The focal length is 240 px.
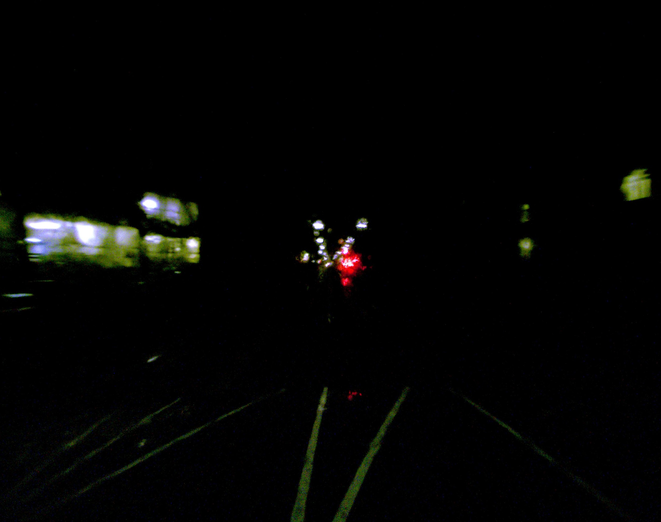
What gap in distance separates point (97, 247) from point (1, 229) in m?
3.58

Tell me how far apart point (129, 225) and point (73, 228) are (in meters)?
3.95

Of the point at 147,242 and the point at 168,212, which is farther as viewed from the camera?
the point at 168,212

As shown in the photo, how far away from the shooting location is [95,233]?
682 inches

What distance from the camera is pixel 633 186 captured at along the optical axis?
56.9 feet

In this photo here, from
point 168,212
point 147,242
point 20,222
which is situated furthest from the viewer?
point 168,212

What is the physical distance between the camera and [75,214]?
13.2 meters

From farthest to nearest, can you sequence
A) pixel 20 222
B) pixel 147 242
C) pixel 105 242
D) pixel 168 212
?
pixel 168 212 → pixel 147 242 → pixel 105 242 → pixel 20 222

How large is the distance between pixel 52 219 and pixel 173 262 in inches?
298

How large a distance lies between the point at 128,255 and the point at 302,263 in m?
41.4

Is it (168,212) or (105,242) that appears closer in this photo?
(105,242)

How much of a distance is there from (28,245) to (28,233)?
0.53m

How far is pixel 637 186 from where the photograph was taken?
627 inches

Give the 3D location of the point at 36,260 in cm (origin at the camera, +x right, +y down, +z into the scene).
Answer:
(-1490, -2, 1198)

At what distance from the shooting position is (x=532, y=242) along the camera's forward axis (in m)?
23.7

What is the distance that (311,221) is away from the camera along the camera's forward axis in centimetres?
2549

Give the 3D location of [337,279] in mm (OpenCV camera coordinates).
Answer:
(600, 1859, 23499)

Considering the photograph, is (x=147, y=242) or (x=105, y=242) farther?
(x=147, y=242)

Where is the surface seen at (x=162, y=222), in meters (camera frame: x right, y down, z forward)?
(-14.77, -3.35, 21.04)

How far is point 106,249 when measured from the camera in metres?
14.4

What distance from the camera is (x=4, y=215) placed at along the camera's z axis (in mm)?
11390

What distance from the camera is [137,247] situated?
16065 millimetres

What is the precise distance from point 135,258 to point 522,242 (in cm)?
3382
